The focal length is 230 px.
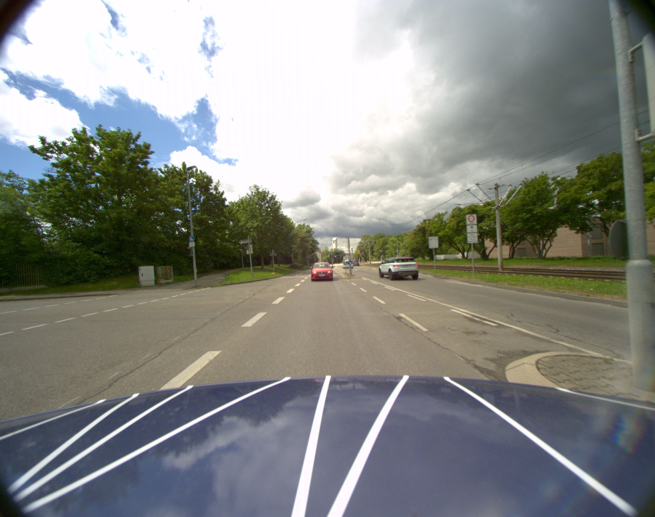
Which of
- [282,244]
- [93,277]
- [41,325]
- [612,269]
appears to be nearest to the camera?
[612,269]

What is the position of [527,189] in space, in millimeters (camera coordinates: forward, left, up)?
(21949, -18988, 6797)

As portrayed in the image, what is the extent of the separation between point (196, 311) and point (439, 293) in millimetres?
9922

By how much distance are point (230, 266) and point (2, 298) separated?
21618 mm

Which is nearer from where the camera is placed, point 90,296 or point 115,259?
point 90,296

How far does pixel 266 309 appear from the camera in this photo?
26.9 feet

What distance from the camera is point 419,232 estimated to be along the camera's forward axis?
157ft

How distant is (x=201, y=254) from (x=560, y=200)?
119 ft

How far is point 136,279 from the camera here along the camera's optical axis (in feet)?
59.7

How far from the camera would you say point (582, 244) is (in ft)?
111

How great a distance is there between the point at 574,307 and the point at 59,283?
26.7 metres

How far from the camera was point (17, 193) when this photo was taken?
15248 millimetres

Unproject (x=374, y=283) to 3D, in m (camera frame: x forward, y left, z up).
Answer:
(15.40, -3.04, -1.50)

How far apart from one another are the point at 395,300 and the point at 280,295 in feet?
18.3

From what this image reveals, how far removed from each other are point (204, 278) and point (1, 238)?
12.2 metres

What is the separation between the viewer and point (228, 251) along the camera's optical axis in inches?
1292

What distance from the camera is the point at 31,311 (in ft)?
31.2

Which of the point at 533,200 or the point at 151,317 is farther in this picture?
the point at 533,200

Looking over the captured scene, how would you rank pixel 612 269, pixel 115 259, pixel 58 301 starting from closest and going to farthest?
pixel 612 269
pixel 58 301
pixel 115 259

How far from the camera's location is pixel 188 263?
2627 cm

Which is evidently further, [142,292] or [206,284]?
[206,284]

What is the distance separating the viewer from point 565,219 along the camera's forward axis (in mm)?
19661

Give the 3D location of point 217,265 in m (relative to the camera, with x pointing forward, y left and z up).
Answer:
(32.00, 15.49, -0.63)
